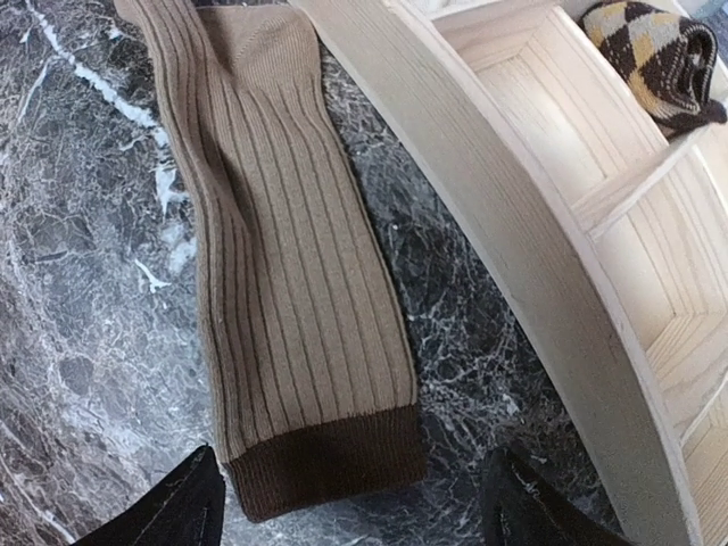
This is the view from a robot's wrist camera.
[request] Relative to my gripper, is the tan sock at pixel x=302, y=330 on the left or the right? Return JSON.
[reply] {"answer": "left"}
